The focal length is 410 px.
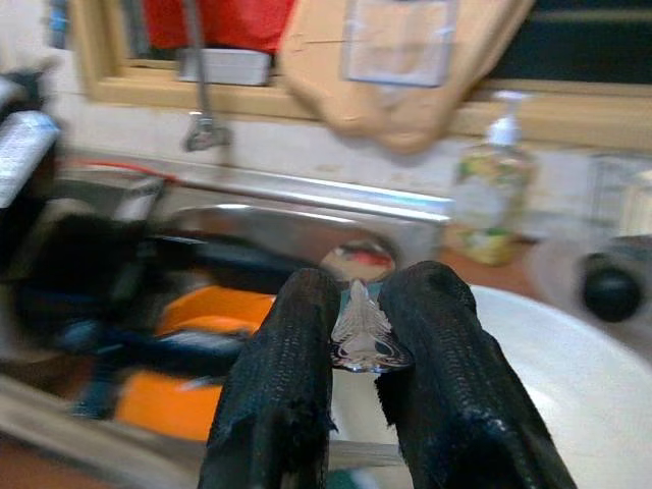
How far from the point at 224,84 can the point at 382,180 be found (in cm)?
31.3

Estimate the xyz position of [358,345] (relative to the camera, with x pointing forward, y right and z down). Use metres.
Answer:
(0.079, 0.006, 0.021)

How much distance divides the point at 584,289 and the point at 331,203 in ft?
1.139

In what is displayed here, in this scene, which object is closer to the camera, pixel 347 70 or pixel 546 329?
pixel 546 329

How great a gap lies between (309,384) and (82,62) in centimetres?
87.8

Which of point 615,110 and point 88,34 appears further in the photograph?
point 88,34

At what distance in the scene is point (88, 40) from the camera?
72.0 cm

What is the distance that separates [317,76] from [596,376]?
0.499 m

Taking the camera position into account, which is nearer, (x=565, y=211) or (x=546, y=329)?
(x=546, y=329)

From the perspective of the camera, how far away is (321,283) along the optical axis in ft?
0.293

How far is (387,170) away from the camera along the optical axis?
59.6 cm

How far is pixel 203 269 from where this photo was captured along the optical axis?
0.534 feet

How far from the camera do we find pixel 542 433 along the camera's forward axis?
0.057 metres

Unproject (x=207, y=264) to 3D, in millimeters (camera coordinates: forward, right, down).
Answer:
(162, -47, 10)

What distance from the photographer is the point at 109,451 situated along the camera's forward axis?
223 millimetres

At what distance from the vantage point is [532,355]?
0.233 m

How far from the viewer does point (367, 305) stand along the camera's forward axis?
9.5cm
